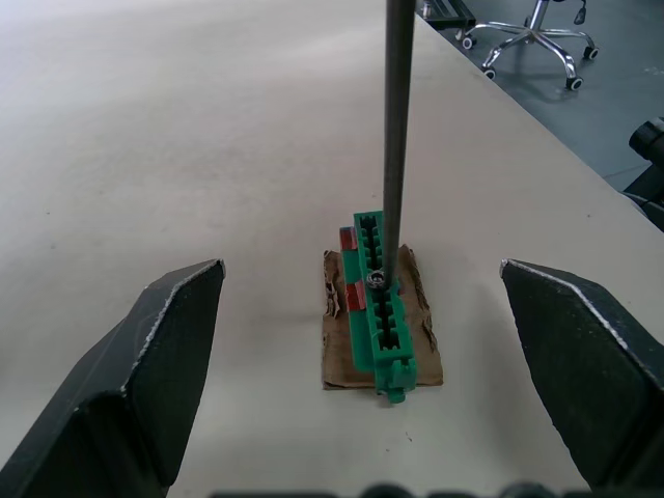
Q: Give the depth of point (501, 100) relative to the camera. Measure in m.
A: 0.181
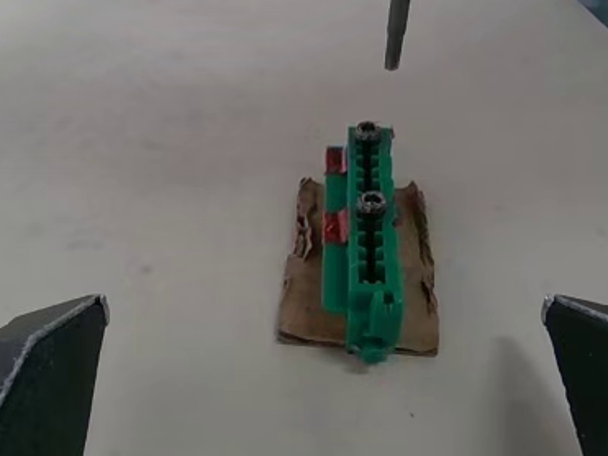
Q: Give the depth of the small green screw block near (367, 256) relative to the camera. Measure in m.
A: 0.111
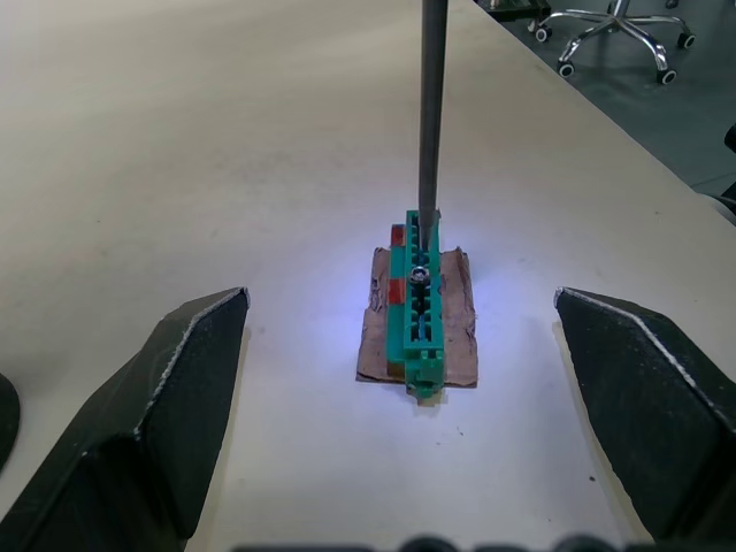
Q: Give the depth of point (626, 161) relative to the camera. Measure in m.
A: 0.150
